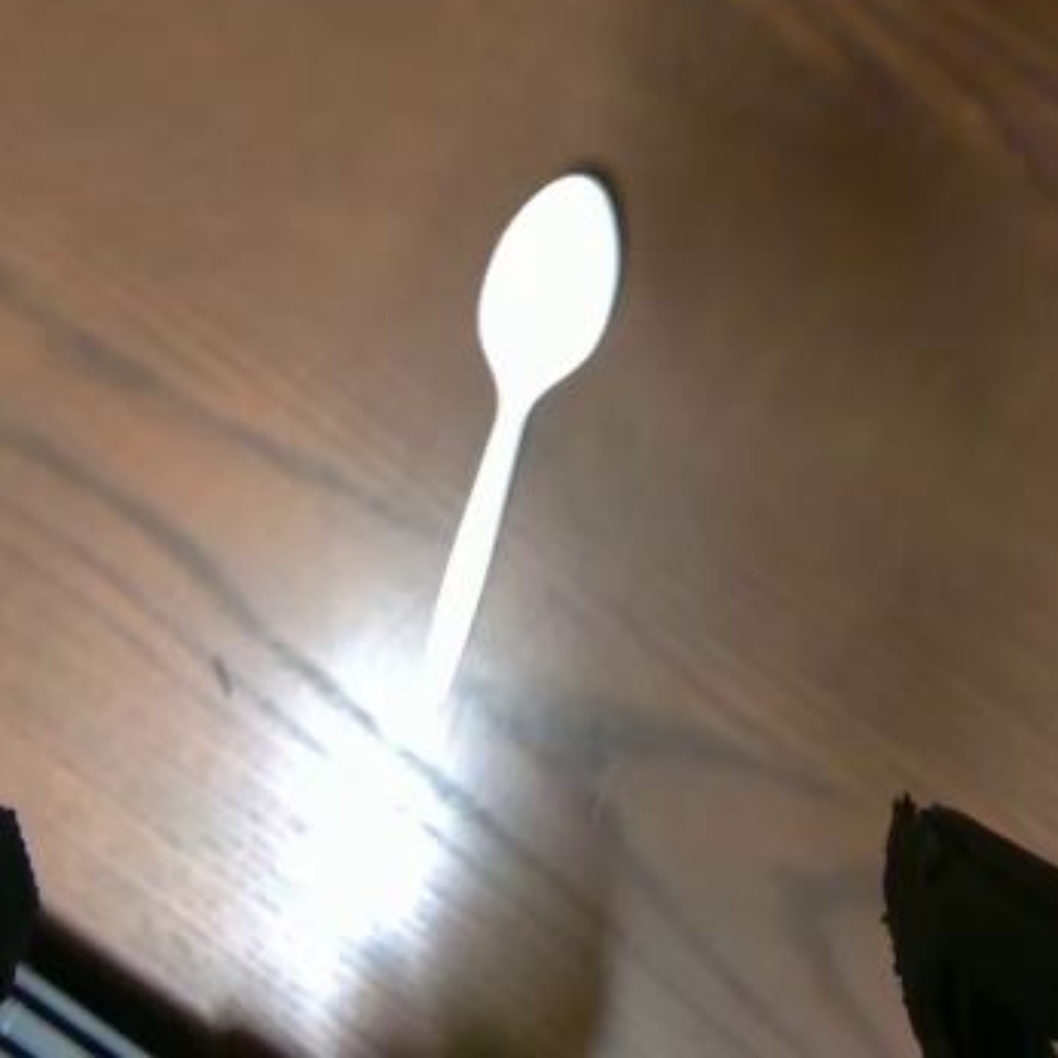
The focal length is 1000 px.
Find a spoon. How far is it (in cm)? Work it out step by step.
Position in the image: (554, 258)
Opposite edges: (425, 701), (582, 177)
Apparent size = √((582 - 425)² + (701 - 177)²) = 547 px
True size ≈ 17.3 cm
Distance from the camera = focal length · true size / apparent size = 1000 · 17.3 / 547 = 31.6 cm
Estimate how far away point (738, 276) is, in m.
0.301
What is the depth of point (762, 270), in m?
0.300
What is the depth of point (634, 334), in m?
0.308
